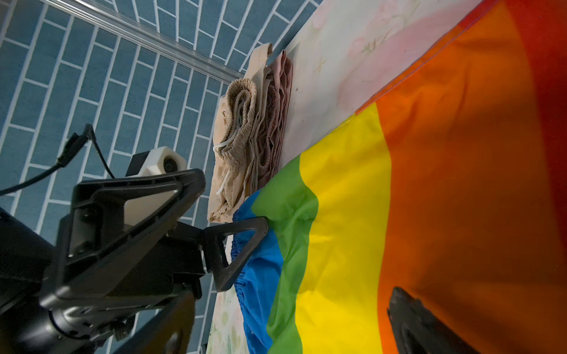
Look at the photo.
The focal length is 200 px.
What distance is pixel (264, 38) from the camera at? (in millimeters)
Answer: 453 mm
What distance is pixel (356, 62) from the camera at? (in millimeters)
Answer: 221 mm
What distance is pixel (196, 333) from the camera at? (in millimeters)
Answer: 554 mm
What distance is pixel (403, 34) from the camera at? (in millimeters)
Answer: 175 mm
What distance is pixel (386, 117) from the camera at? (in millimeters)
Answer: 132 mm
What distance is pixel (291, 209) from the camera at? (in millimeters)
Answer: 186 mm
